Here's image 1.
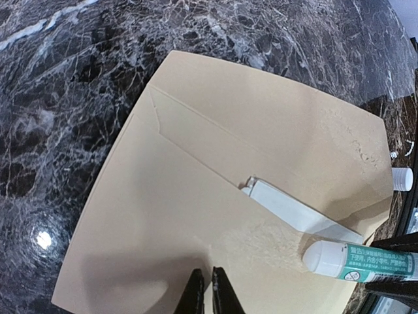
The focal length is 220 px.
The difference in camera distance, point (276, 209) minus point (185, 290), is 39 mm.
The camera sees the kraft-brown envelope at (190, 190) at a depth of 96 mm.
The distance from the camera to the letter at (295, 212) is 116 mm.
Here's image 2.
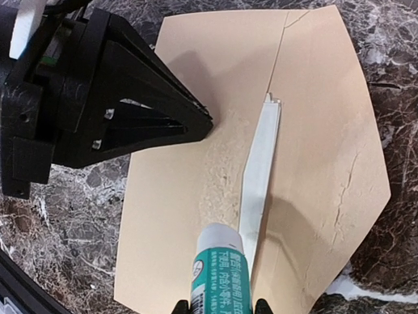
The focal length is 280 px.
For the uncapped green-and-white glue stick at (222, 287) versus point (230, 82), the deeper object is point (230, 82).
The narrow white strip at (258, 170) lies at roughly 151 mm from the camera.
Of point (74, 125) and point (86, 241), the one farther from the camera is point (86, 241).
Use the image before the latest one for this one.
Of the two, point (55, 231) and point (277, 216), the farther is point (277, 216).
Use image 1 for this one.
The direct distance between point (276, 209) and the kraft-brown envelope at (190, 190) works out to 49 mm.
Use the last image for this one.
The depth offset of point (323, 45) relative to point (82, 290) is -53 mm.
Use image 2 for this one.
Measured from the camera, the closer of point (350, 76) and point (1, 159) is point (1, 159).
